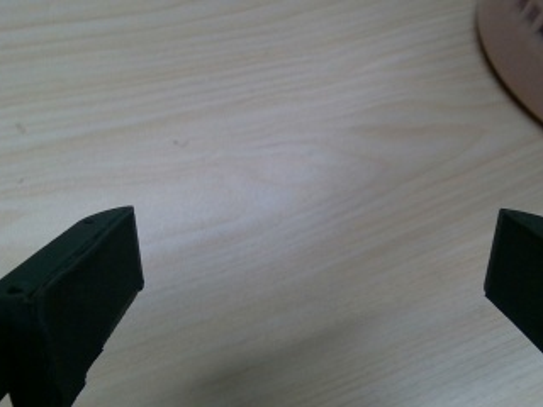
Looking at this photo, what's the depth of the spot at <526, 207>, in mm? 162 mm
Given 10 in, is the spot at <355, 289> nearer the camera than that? yes
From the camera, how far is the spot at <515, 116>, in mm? 186 mm
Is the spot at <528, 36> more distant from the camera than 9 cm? yes
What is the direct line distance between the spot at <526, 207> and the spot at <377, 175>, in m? 0.069 m
